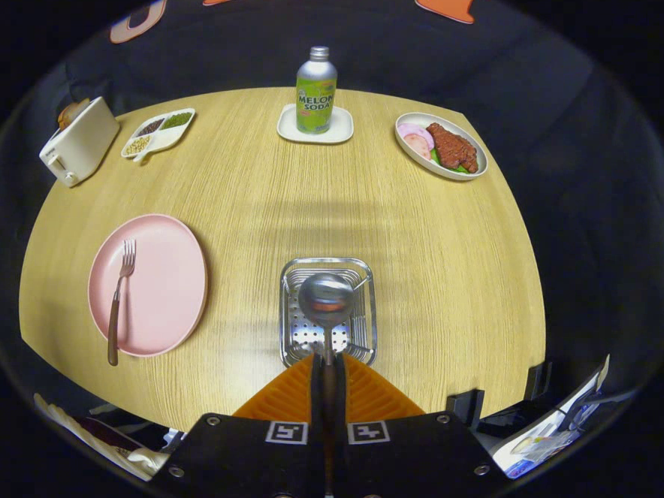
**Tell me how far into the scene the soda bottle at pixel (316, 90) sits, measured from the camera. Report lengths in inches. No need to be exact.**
roughly 11 in

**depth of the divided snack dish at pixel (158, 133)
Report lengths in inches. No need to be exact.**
roughly 14 in

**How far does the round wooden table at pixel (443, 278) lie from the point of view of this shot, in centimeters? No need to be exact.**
roughly 30 cm

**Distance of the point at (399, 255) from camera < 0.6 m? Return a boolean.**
true

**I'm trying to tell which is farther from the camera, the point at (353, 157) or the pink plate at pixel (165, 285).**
the point at (353, 157)

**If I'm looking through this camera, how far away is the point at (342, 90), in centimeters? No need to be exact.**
roughly 48 cm

